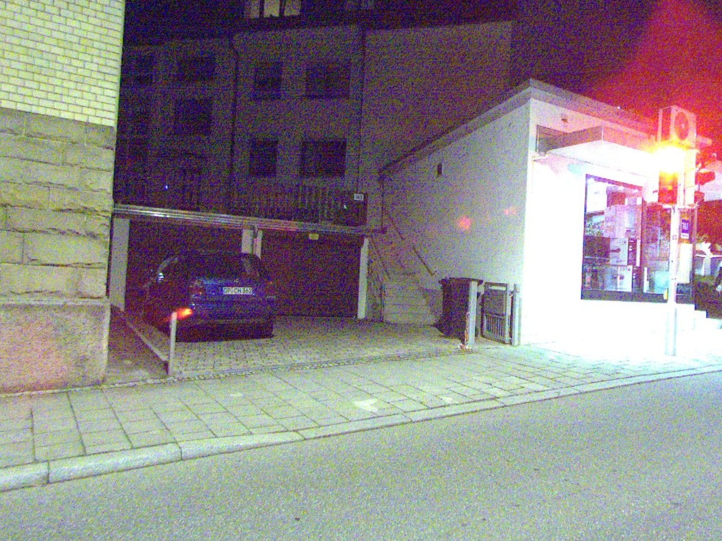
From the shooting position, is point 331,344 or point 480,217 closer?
point 331,344

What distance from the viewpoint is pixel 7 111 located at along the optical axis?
5.10 meters

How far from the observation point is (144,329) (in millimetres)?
8907

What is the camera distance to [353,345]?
810 centimetres

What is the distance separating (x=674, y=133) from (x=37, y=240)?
10882mm

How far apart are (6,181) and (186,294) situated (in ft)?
10.1

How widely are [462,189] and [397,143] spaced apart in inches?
262

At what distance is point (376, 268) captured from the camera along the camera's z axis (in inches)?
569

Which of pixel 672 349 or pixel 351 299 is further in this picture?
pixel 351 299

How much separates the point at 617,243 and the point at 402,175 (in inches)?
237

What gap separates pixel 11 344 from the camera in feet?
16.8

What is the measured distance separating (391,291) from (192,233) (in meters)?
4.92

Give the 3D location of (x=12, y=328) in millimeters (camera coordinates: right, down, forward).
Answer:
(-3385, 543, 5080)

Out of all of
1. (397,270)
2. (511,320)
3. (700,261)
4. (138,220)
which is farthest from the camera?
(700,261)

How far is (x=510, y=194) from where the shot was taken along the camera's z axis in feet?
30.7

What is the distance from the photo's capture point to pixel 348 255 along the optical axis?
13.7m

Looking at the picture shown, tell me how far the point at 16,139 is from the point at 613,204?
34.2ft

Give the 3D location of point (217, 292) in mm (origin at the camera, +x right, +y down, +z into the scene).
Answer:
(-2174, 323, 8002)

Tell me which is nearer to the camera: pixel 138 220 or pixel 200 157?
pixel 138 220

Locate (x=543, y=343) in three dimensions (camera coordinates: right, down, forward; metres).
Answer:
(2.96, 1.13, 8.73)

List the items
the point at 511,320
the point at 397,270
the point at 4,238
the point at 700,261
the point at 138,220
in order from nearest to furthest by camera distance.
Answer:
the point at 4,238, the point at 511,320, the point at 138,220, the point at 397,270, the point at 700,261

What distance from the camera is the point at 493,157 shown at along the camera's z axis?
999 centimetres

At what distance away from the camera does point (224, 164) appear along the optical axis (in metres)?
18.9
